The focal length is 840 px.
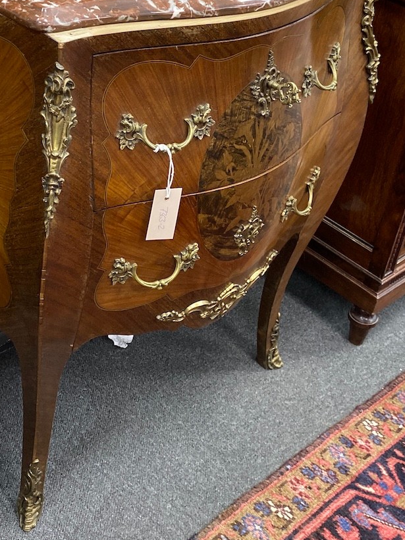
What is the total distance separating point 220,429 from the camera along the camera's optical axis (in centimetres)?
166

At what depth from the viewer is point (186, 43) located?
3.36ft

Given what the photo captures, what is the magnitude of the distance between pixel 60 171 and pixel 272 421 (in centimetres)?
86

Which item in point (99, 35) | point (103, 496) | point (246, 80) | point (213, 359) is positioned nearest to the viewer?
point (99, 35)

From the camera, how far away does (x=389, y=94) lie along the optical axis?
163 centimetres

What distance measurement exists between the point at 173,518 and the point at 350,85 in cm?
79

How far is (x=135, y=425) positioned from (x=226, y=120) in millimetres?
718

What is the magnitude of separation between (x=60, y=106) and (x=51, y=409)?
0.53 m

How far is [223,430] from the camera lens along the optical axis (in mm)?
1653

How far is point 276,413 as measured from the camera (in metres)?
1.71

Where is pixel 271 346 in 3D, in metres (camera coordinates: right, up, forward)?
(0.14, -0.16, 1.79)

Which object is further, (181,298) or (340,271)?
(340,271)

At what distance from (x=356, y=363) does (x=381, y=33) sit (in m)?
0.71

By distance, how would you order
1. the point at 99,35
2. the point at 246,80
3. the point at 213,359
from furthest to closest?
the point at 213,359, the point at 246,80, the point at 99,35

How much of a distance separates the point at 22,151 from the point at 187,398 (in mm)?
824

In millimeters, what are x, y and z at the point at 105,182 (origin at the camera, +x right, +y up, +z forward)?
(-124, 112, 1066)

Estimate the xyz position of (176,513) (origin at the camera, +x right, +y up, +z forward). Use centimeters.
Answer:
(-5, -41, 149)

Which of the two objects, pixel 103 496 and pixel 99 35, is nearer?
pixel 99 35

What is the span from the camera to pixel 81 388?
1.68 m

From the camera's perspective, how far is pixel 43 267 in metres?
1.07

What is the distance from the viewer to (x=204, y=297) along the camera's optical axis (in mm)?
1341

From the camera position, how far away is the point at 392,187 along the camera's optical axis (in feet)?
5.59

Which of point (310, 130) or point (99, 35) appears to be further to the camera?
point (310, 130)
